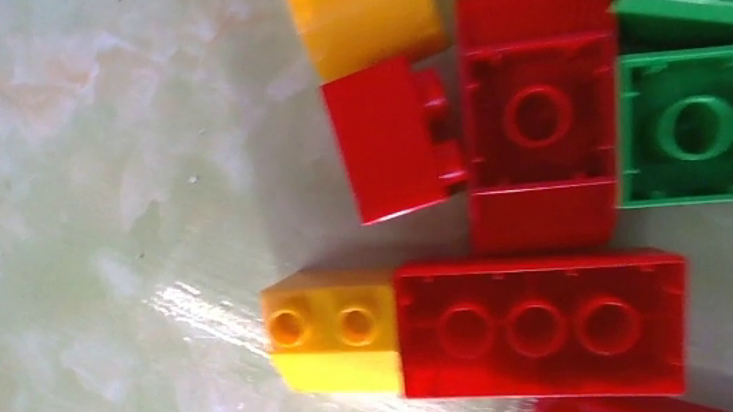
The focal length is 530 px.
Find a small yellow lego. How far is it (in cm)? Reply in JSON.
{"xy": [334, 336], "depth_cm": 12.4}
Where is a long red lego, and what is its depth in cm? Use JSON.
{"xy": [542, 325], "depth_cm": 12.4}
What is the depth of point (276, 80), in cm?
14.6
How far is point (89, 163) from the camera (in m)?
0.16
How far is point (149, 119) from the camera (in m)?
0.15
